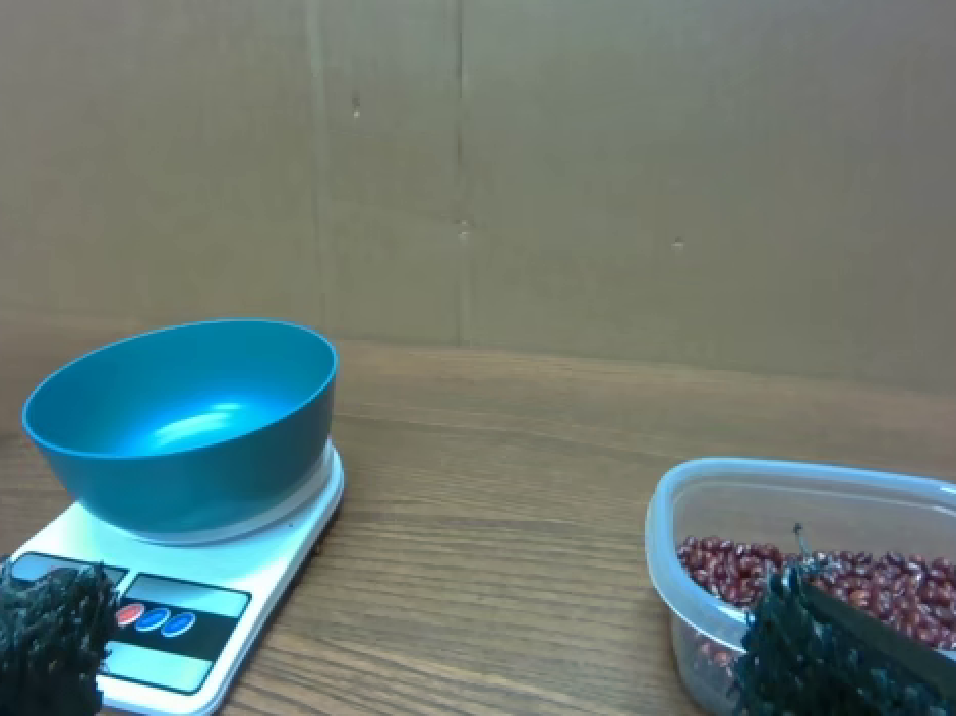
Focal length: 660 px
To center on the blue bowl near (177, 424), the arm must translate left.
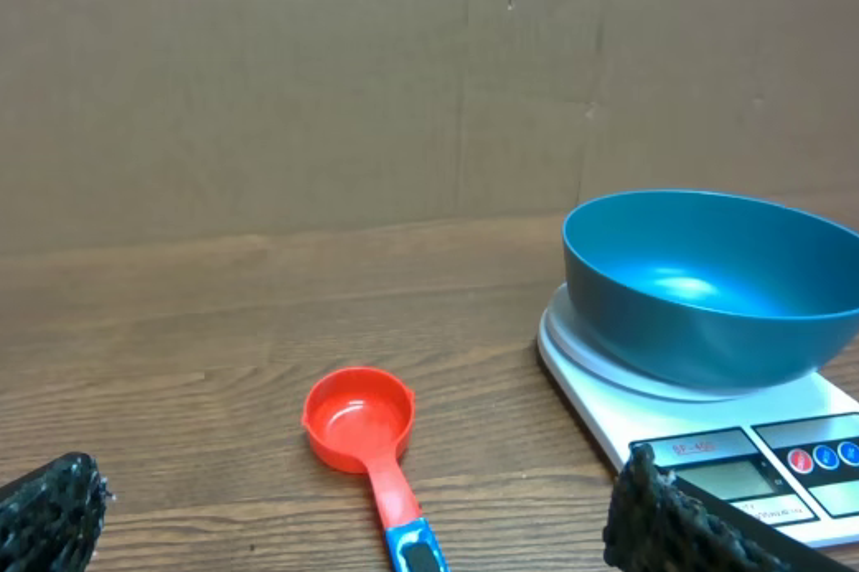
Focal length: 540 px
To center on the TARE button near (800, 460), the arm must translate right.
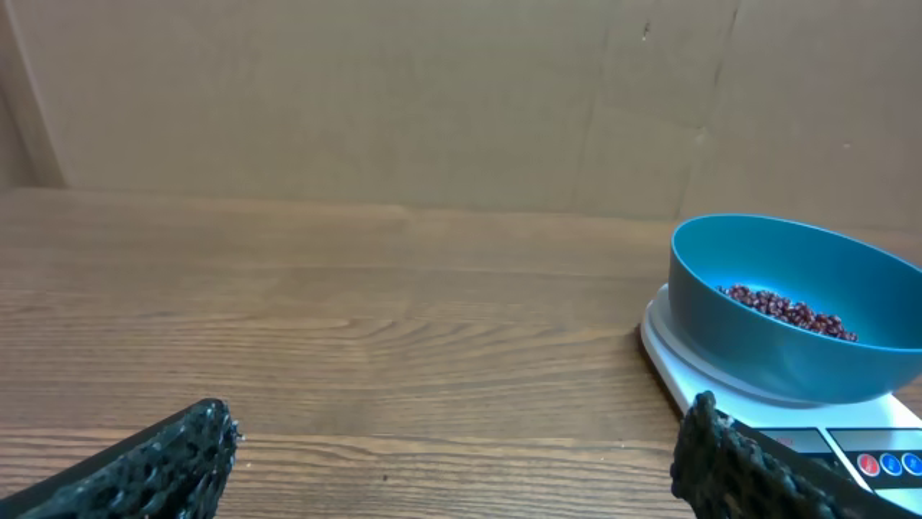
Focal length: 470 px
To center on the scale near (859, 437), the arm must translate right.
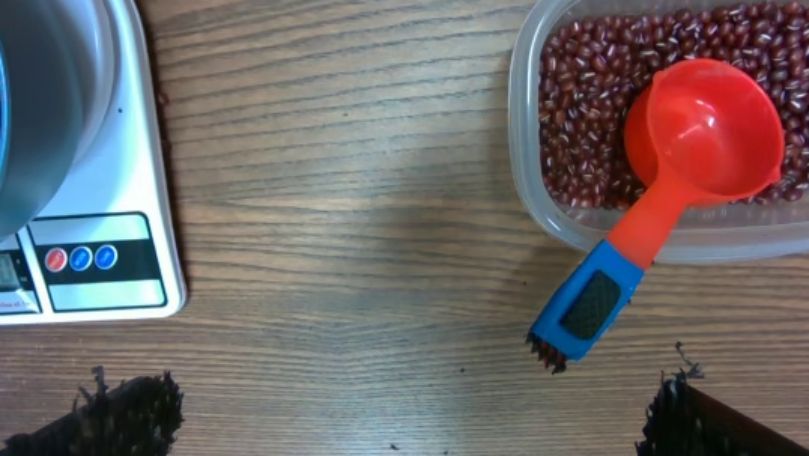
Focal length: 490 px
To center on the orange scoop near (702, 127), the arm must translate right.
